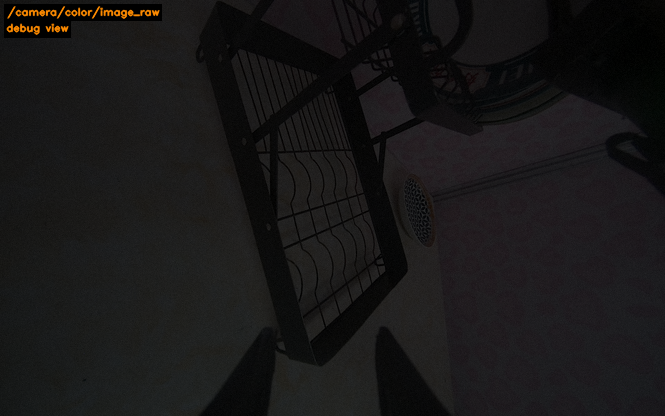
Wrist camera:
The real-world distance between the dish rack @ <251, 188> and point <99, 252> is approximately 14.2 centimetres.
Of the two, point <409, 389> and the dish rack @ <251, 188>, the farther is the dish rack @ <251, 188>.
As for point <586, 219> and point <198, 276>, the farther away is point <586, 219>.
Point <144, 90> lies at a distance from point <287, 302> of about 26.9 centimetres.
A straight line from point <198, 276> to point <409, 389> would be 24.9 centimetres long.
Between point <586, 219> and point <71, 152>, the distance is 101.9 centimetres.
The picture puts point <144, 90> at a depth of 25.5 centimetres.
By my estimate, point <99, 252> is 20.1 centimetres from the camera.
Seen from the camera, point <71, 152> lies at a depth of 20.2 centimetres.
